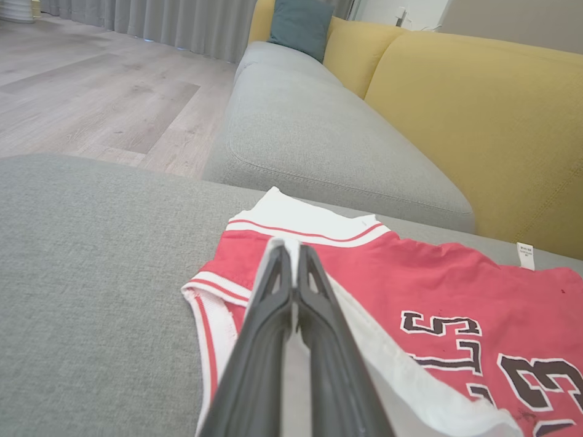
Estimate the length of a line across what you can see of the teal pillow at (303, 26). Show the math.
Physical size ~ 43.6 cm
Opposite edges: (273, 20), (327, 31)
Apparent size = sqrt((327 - 273)**2 + (31 - 20)**2) = 55 px
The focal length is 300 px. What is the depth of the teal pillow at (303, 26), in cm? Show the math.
Distance = focal length * physical size / apparent size = 300 * 43.6 / 55 = 237.8 cm
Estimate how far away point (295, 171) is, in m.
0.524
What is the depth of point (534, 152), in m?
0.581
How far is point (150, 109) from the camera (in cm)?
150.2
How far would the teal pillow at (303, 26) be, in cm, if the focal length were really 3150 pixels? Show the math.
Distance = focal length * physical size / apparent size = 3150 * 43.6 / 55 = 2497.1 cm
